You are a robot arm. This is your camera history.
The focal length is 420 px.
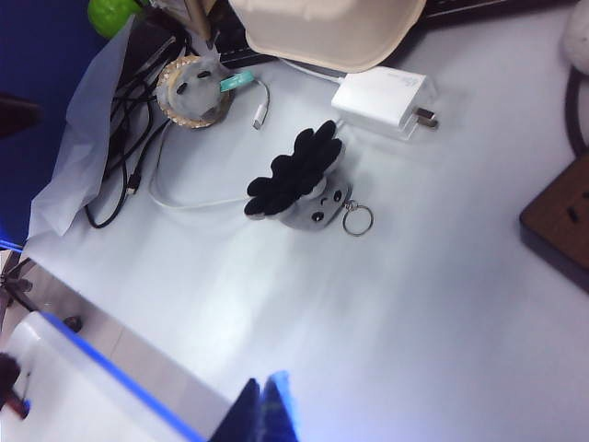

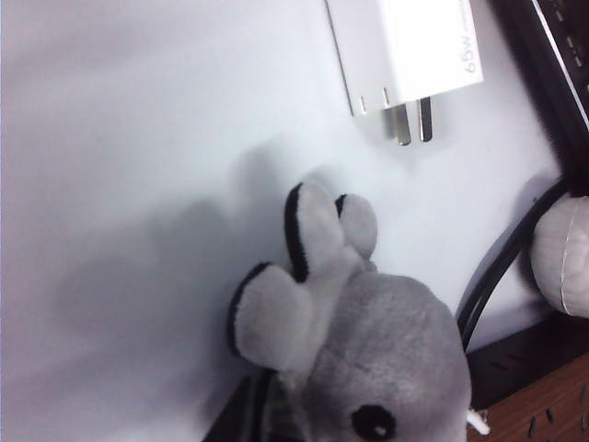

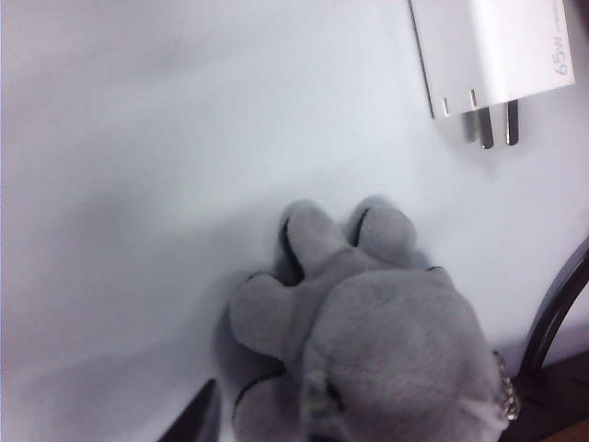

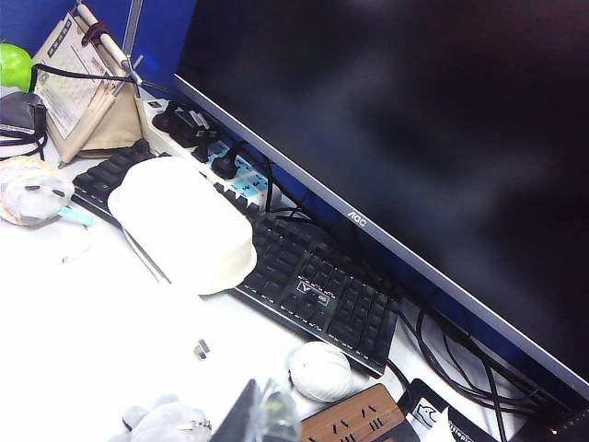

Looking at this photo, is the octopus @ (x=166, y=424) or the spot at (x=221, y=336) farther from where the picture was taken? the spot at (x=221, y=336)
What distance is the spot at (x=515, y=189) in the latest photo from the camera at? 40 cm
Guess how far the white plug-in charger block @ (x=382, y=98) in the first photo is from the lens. 32 cm
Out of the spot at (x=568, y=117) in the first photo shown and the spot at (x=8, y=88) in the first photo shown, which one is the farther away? the spot at (x=8, y=88) in the first photo shown
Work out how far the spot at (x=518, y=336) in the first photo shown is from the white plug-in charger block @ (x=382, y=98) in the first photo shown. 19 cm
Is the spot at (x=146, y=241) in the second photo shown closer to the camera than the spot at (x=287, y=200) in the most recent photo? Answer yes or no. yes
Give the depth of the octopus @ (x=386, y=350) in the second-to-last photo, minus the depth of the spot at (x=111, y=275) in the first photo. -36 cm
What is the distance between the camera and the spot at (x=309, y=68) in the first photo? 40 cm
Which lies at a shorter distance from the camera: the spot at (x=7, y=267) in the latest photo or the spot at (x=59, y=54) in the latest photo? the spot at (x=7, y=267) in the latest photo
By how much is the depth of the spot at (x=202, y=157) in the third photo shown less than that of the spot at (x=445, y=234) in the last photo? 32 cm
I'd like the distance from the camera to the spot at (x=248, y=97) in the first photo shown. 45 cm
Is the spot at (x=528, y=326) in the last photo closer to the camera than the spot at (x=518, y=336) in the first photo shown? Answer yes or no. no
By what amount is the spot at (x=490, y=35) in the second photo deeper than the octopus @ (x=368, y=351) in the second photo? 10 cm
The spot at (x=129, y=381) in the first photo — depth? 41 cm
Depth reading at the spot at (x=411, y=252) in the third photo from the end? 18 cm
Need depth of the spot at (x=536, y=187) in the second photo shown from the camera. 23 cm
